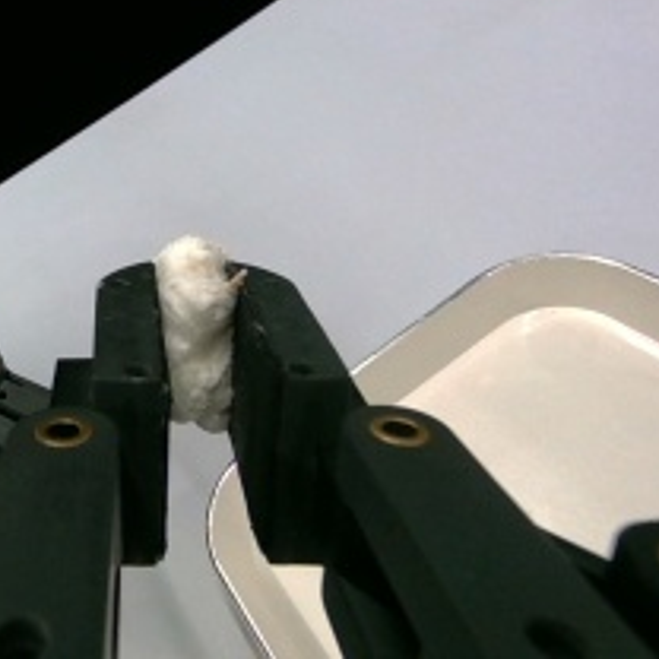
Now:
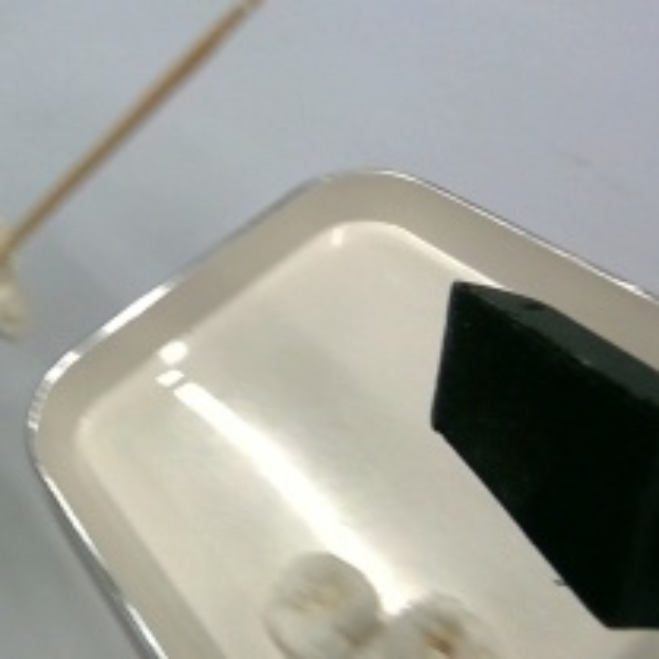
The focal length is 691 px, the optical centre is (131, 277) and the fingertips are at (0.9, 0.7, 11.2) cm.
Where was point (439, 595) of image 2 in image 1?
out of view
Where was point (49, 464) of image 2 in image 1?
[225, 560]
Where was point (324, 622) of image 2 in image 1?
out of view
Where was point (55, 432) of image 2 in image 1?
[231, 530]
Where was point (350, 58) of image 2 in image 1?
[532, 126]
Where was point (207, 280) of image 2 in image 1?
[387, 373]
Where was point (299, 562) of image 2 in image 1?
out of view
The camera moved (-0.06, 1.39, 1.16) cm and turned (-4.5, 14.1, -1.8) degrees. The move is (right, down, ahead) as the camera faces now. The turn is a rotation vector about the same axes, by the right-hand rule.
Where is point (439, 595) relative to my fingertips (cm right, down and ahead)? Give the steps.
Same point in image 1: out of view, so can't triangulate
Depth by eye ~ 16.0 cm
Right of the camera = (x - centre x) * depth / focal length = (439 - 131) * 16.0 / 691 = 7.1 cm
Down from the camera = (y - centre y) * depth / focal length = (595 - 277) * 16.0 / 691 = 7.4 cm
Offset = (right, down, depth) - fingertips = (7.1, 7.4, 16.0) - (0.9, 0.7, 11.2) = (6.2, 6.7, 4.8) cm
Would the fingertips close on that exact spot? no
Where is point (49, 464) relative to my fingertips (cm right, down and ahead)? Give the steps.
Same point in image 1: (225, 560)
Lens distortion: small
Corrected for the turn = (225, 560) rotated by (4.5, -14.1, 1.8) degrees = (46, 498)
Parallax in y = 498 - 464 = 34 px
Pixels from centre = 498 - 277 = 221 px
Depth = (focal length * move down - pixels from centre * move ahead) / parallax = (691 * 1.39 - 221 * 1.16) / 34 = (960.49 - 256.36) / 34 = 704.13 / 34 = 20.7 cm
Right of the camera = (x - centre x) * depth / focal length = (49 - 131) * 20.7 / 691 = -2.5 cm
Down from the camera = (y - centre y) * depth / focal length = (464 - 277) * 20.7 / 691 = 5.6 cm
Offset = (right, down, depth) - fingertips = (-2.5, 5.6, 20.7) - (0.9, 0.7, 11.2) = (-3.4, 4.9, 9.5) cm
Would the fingertips close on that exact spot? no
